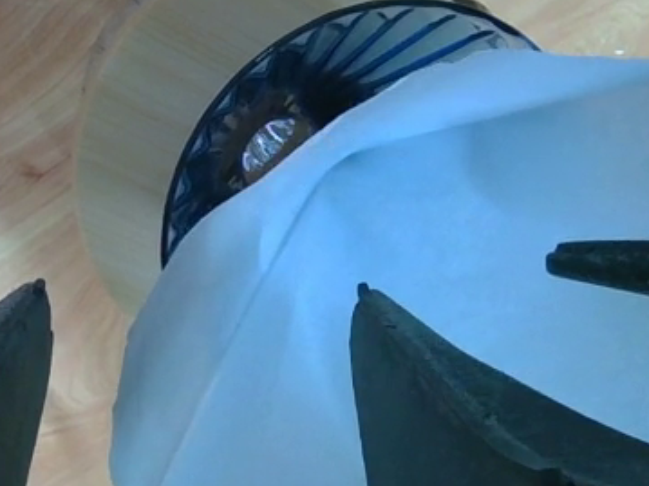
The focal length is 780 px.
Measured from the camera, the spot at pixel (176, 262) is 13 cm away.
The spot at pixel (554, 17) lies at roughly 35 cm from the camera.
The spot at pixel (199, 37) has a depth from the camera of 18 cm.
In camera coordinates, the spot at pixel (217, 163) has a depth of 15 cm.
